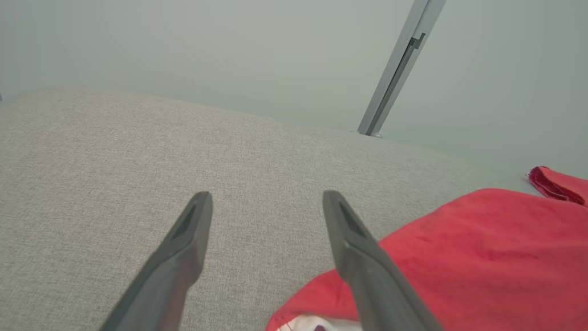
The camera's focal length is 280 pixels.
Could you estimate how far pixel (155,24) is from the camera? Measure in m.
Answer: Approx. 0.561 m.
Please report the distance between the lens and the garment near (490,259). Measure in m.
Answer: Approx. 0.198 m.
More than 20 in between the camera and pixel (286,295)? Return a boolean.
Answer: False
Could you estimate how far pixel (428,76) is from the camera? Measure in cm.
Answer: Approx. 70.5 cm.
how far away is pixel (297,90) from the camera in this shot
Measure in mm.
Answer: Approx. 685 mm.
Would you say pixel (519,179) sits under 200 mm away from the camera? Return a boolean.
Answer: False
